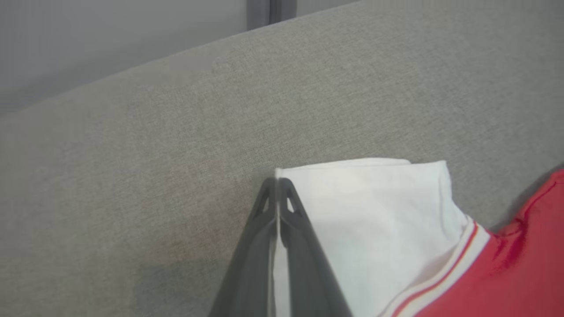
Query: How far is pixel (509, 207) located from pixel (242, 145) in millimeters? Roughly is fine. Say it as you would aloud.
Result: two hundred seventeen millimetres
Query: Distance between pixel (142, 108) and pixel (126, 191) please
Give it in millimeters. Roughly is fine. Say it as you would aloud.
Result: fifty-seven millimetres
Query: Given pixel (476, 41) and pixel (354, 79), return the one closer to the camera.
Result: pixel (354, 79)
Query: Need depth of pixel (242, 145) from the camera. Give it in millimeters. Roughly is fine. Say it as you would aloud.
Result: one hundred forty-three millimetres
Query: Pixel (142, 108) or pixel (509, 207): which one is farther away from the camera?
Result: pixel (509, 207)
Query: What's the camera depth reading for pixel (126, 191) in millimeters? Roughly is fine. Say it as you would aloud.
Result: one hundred twenty-six millimetres
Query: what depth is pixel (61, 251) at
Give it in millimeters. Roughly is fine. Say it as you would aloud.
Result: one hundred twelve millimetres
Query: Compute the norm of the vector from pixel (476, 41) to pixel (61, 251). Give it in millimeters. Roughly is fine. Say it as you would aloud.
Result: three hundred ninety millimetres
